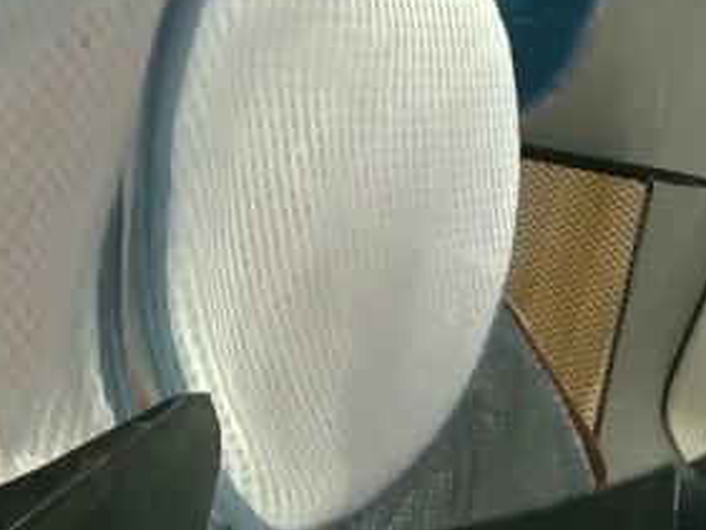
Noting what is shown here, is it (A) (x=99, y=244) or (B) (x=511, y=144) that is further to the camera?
(B) (x=511, y=144)

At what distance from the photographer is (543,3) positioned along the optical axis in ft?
1.438

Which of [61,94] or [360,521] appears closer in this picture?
[61,94]

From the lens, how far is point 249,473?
213 millimetres

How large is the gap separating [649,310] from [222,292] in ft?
1.814

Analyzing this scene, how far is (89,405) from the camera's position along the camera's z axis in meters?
0.199

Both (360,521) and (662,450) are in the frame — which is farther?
(662,450)

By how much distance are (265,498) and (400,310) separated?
5.8cm

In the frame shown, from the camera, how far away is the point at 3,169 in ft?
0.680

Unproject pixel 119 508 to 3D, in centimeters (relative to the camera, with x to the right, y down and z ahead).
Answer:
(-2.6, 2.7, 11.2)

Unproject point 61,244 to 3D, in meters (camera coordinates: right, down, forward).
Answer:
(-0.056, -0.004, 0.200)

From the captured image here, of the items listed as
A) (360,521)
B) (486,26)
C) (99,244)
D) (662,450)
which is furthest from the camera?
(662,450)

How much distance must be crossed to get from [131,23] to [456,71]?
83mm

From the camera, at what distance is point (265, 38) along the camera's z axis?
19.4 cm

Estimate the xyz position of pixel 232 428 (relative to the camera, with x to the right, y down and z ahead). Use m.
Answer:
(-0.024, 0.034, 0.205)

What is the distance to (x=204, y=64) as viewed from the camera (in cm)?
18.4

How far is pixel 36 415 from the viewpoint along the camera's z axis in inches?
8.22

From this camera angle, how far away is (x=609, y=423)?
68.7 cm

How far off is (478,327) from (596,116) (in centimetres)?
33.8

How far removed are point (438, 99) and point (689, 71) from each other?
0.477 m

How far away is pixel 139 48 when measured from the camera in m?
0.190

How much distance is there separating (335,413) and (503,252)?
77 mm

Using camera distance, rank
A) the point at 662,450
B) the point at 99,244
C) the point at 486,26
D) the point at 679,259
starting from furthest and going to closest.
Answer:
the point at 662,450 > the point at 679,259 > the point at 486,26 > the point at 99,244
